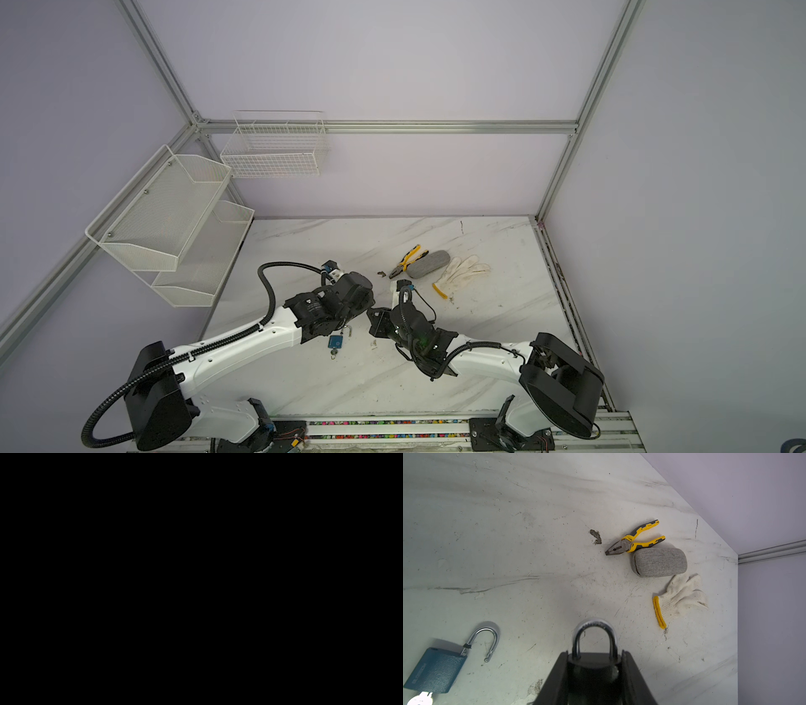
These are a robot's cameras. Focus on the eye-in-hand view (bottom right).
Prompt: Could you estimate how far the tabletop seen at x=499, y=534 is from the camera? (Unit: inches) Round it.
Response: 8 inches

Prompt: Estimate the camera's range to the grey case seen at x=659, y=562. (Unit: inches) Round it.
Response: 13 inches

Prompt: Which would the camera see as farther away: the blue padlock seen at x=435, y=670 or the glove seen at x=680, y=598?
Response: The glove

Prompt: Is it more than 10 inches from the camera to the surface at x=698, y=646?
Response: Yes

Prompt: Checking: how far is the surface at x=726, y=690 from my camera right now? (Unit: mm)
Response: 466 millimeters

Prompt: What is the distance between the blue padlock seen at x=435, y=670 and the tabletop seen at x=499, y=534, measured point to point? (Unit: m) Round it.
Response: 0.16 meters

